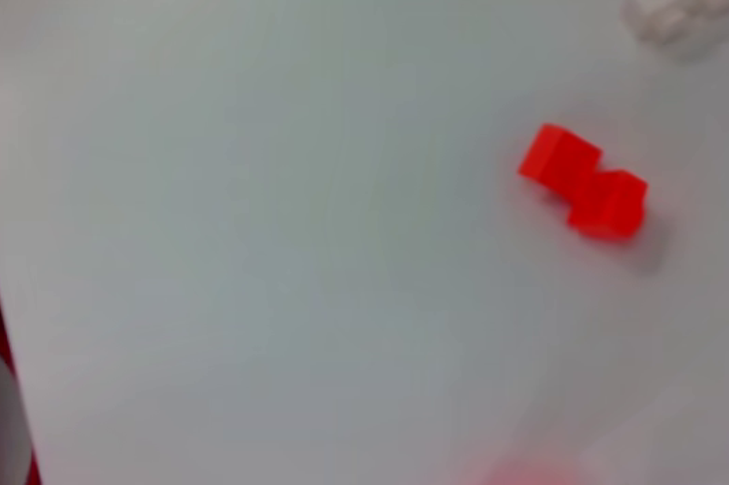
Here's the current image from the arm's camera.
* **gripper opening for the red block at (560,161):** 18 mm
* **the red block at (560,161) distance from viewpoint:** 227 mm
